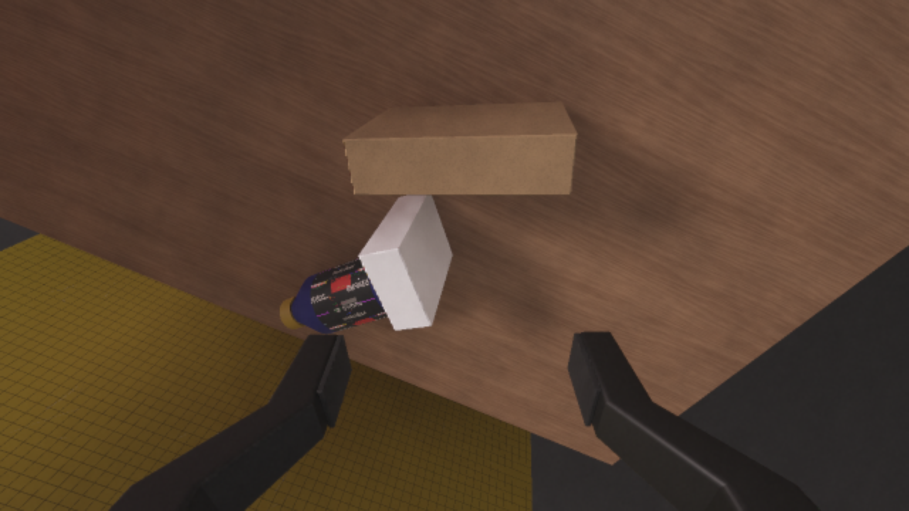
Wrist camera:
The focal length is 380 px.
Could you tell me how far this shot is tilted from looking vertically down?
33°
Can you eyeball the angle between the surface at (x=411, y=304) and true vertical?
89°
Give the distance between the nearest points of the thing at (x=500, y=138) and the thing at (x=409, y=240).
3 cm
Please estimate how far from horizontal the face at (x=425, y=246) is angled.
90°
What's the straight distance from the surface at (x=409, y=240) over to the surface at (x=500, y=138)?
9 cm
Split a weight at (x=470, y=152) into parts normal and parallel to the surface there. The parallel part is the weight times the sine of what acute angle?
0°
